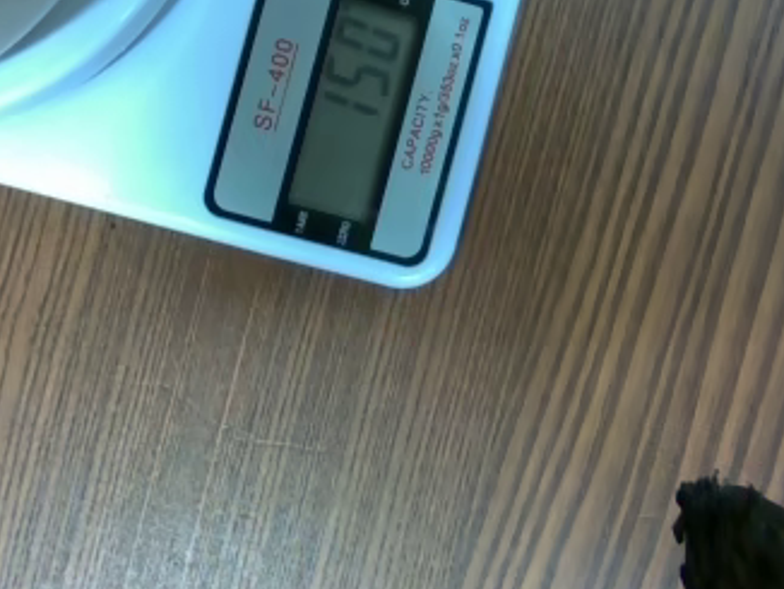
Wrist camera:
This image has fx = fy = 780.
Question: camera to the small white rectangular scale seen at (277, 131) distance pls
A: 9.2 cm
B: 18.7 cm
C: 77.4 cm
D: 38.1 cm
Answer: B

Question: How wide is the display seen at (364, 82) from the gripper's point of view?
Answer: 2.0 cm

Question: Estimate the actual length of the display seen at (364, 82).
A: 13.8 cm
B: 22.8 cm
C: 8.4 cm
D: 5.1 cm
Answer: D

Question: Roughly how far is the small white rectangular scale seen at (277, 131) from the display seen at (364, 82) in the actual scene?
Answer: 2.4 cm

